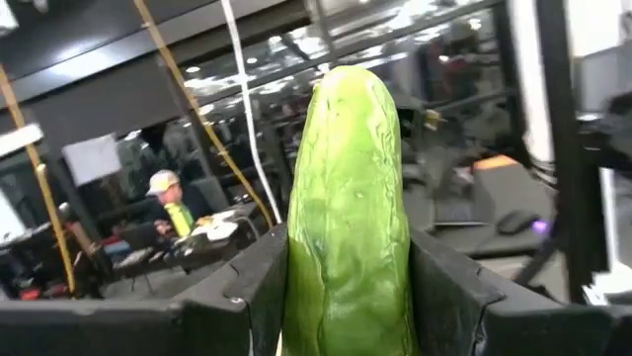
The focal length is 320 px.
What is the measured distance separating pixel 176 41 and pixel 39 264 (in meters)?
2.150

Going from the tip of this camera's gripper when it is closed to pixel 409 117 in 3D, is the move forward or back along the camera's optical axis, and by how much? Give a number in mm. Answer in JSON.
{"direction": "forward", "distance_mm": 288}

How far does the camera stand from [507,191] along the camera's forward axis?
1073 mm

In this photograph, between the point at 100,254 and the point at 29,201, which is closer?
the point at 100,254

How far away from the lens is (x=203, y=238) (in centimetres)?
208.2

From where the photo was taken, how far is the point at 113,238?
241.0cm

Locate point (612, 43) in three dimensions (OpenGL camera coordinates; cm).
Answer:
(186.7, 87.6, -201.2)

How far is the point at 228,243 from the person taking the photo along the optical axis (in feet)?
6.469

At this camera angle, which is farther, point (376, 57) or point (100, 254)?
point (376, 57)

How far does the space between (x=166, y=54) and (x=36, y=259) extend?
202.4 centimetres

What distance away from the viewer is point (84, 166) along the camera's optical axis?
3.071 m

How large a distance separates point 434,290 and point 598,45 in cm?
279.2

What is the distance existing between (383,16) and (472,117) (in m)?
1.358

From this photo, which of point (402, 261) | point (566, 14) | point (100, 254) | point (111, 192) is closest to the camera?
point (402, 261)

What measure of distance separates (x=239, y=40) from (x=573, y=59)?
3025mm

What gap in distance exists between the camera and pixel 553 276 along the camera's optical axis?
0.703 metres

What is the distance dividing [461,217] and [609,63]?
1.958m

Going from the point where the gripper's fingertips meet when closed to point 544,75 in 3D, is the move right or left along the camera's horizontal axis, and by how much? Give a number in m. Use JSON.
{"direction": "right", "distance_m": 0.321}

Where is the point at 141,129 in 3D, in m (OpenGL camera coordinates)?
(-1.882, 0.553, -3.373)

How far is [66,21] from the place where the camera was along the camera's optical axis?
3069 millimetres

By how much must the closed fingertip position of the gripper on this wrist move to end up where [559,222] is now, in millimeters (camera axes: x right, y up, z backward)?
(394, -51, -421)

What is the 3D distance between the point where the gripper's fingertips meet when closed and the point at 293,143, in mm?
942

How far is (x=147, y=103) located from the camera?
3.274 m

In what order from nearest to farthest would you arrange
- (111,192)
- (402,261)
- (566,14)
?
(402,261), (566,14), (111,192)

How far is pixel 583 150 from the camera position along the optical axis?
1.573ft

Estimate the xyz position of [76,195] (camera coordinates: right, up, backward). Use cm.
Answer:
(-278.0, -16.2, -362.6)

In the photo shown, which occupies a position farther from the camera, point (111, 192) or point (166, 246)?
point (111, 192)
